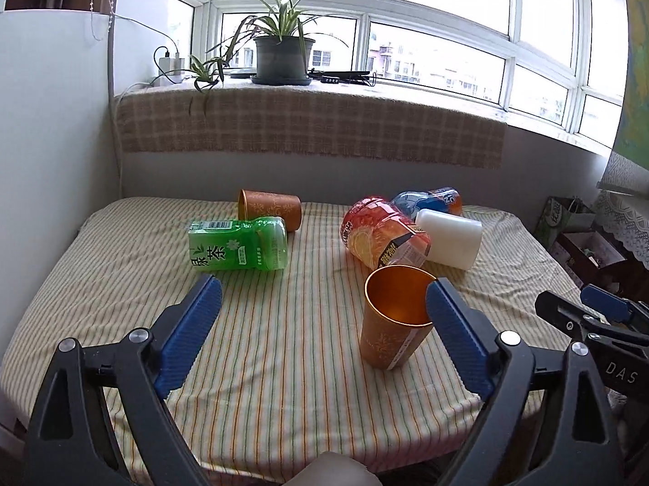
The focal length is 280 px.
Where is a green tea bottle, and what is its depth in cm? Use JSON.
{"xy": [257, 242], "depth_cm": 31.0}
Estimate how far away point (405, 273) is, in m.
0.242
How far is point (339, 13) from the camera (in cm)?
106.2
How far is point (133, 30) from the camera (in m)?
0.472
